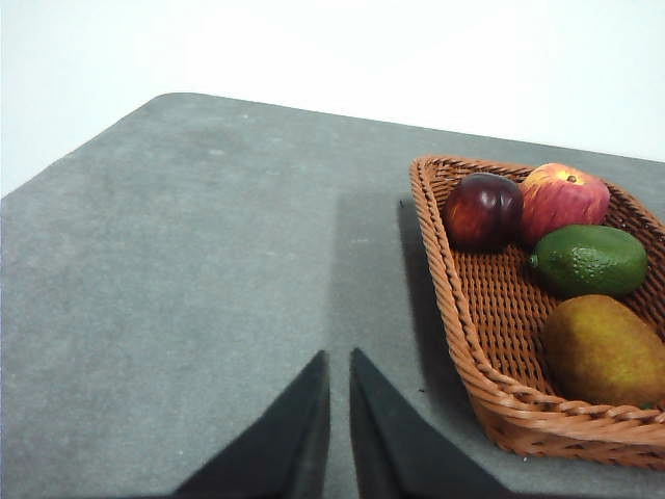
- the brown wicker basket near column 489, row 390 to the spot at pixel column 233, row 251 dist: 23.1 cm
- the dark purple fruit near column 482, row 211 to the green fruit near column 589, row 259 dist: 8.1 cm
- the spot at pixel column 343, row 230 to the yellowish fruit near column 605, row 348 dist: 22.9 cm
